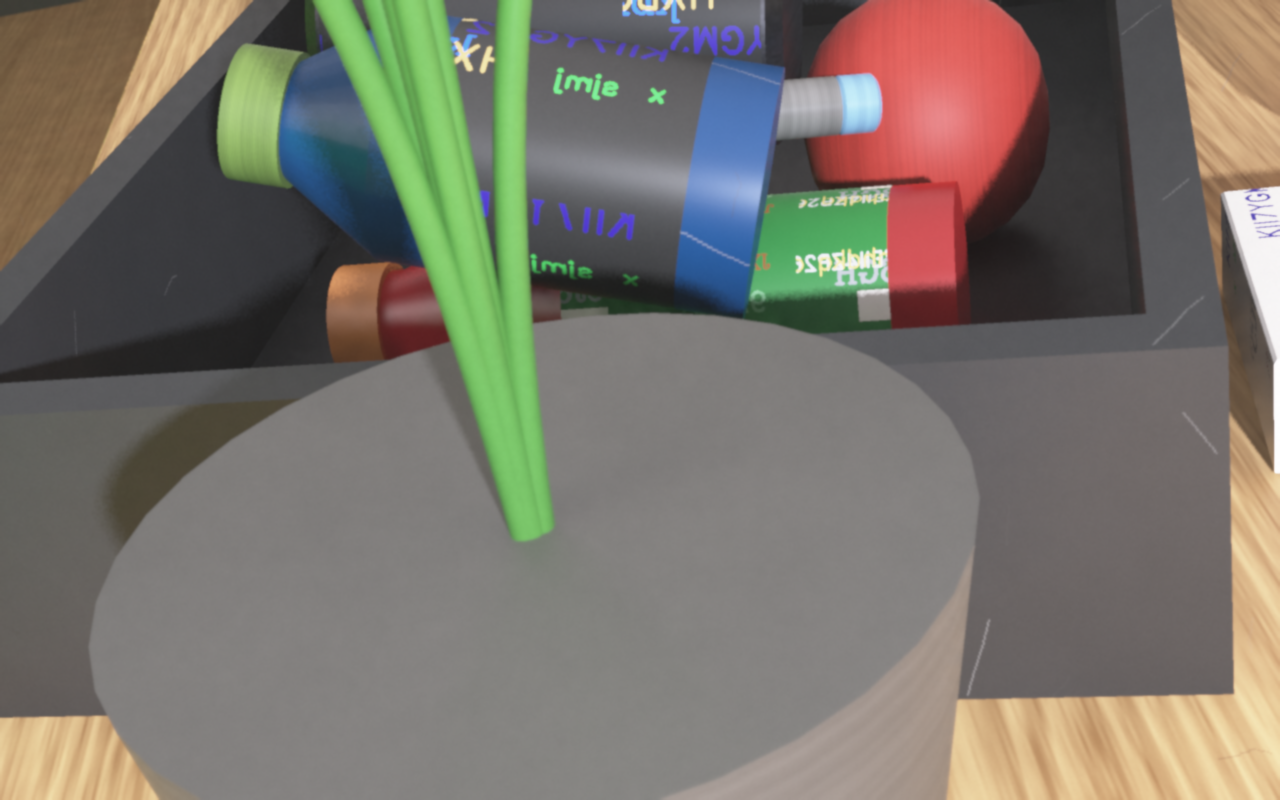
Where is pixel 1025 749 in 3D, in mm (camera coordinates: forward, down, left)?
(370, 65, -71)

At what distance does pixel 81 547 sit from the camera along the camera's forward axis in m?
0.402

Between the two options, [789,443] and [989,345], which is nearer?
[789,443]

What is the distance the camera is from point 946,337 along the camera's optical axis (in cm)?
35.4

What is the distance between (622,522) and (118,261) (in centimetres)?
25.1

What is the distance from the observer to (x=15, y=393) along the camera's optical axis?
0.395 meters

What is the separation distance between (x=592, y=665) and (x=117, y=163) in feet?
0.984

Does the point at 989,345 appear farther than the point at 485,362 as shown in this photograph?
Yes

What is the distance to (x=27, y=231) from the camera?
9.477ft

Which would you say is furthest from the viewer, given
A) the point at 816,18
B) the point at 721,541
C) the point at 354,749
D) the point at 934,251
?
the point at 816,18

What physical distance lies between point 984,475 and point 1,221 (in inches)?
109.47

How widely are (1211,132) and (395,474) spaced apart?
0.373 m

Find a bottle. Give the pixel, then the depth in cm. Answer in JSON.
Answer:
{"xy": [600, 159], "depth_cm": 40.8}

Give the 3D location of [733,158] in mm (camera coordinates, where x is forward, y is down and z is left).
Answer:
(407, -49, -19)

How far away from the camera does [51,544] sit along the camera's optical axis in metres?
0.403

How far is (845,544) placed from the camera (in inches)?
9.87

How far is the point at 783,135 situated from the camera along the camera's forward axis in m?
0.490

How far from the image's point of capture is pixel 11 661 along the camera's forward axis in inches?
16.60
